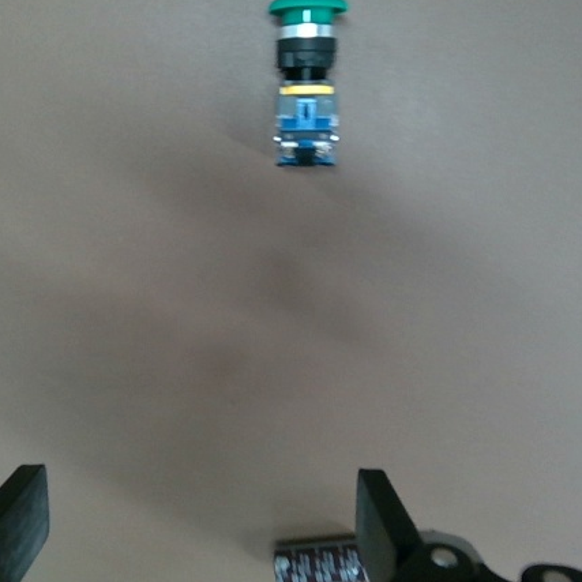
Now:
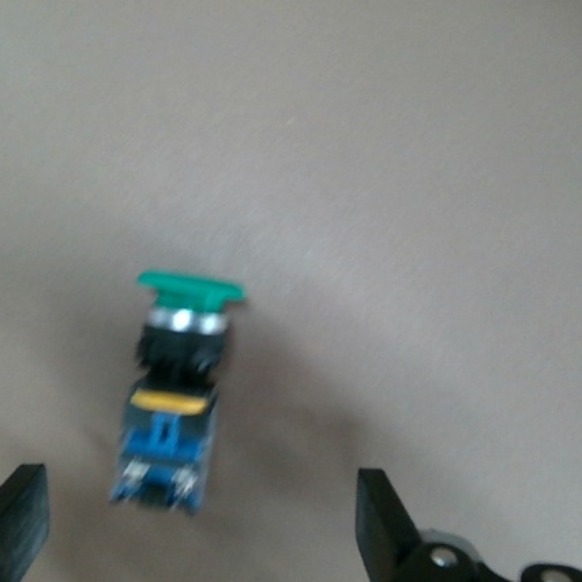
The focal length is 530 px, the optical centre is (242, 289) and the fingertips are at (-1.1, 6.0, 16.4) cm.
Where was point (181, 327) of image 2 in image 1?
[306, 37]
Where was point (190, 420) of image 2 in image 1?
[323, 102]
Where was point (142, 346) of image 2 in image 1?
[280, 57]
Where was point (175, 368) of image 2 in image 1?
[306, 68]
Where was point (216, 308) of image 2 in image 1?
[327, 19]
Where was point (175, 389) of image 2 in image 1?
[309, 82]
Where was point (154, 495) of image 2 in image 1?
[304, 160]
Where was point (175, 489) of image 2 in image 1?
[318, 153]
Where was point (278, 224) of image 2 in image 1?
out of view
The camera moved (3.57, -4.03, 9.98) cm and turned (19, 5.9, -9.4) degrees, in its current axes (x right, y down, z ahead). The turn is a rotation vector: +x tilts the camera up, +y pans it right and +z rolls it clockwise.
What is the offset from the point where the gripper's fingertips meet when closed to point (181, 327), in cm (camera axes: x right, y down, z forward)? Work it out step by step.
In image 1: (306, 37)
Lens distortion: small
Without the rotation = (306, 37) rotated by (-19, -5.9, 9.4) degrees = (270, 238)
Parallax in x = 270 - 181 = 89 px
Pixels from centre = 270 - 242 = 28 px
Depth = (focal length · move right - pixels from centre · move ahead) / parallax = (530 · 3.57 - 28 · 9.98) / 89 = (1892.1 - 279.44) / 89 = 1612.66 / 89 = 18.1 cm
Right of the camera = (x - centre x) · depth / focal length = (181 - 242) · 18.1 / 530 = -2.1 cm
Down from the camera = (y - centre y) · depth / focal length = (327 - 289) · 18.1 / 530 = 1.3 cm
Offset = (right, down, depth) - fingertips = (-2.1, 1.3, 18.1) - (-1.1, 6.0, 16.4) = (-1.0, -4.7, 1.7) cm
Between the fingers? no
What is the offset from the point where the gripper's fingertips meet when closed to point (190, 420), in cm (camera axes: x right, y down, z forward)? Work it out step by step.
In image 1: (323, 102)
Lens distortion: small
Without the rotation = (323, 102) rotated by (-19, -5.9, 9.4) degrees = (278, 296)
Parallax in y = 296 - 420 = -124 px
Pixels from centre = 296 - 289 = 7 px
Depth = (focal length · move down - pixels from centre · move ahead) / parallax = (530 · (-4.03) - 7 · 9.98) / (-124) = (-2135.9 - 69.86) / (-124) = -2205.76 / (-124) = 17.8 cm
Right of the camera = (x - centre x) · depth / focal length = (190 - 242) · 17.8 / 530 = -1.7 cm
Down from the camera = (y - centre y) · depth / focal length = (420 - 289) · 17.8 / 530 = 4.4 cm
Offset = (right, down, depth) - fingertips = (-1.7, 4.4, 17.8) - (-1.1, 6.0, 16.4) = (-0.6, -1.6, 1.4) cm
Between the fingers? no
